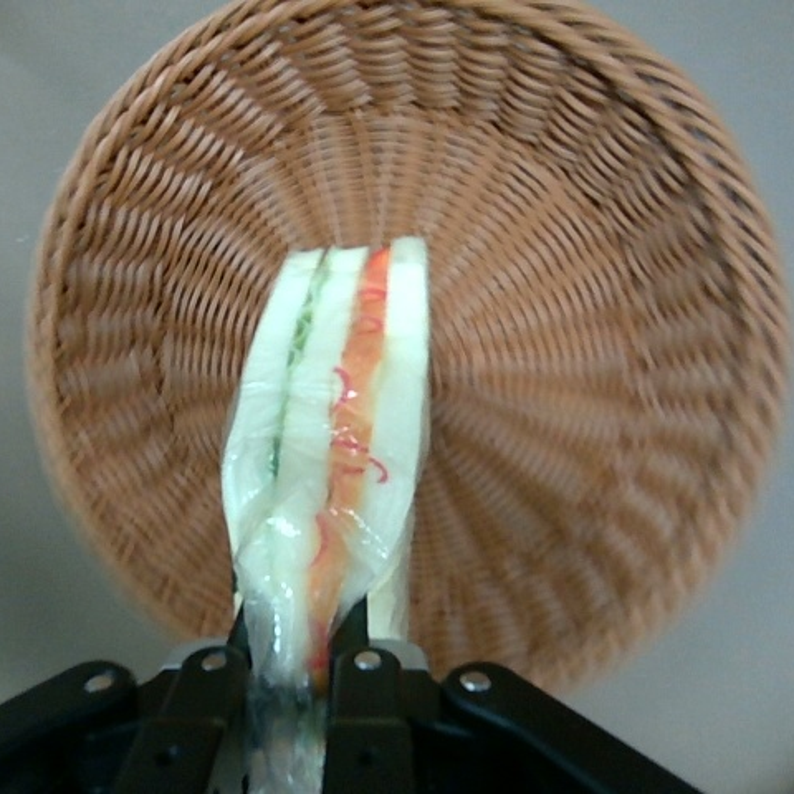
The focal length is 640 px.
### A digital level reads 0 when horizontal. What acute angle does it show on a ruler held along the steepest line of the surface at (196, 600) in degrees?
52°

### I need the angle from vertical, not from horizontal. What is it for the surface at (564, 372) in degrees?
86°

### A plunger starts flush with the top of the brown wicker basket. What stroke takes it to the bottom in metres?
0.05 meters

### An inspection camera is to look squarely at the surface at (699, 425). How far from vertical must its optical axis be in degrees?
61°

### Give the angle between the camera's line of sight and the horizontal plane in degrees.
80°

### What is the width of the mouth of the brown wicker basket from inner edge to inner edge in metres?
0.27 meters

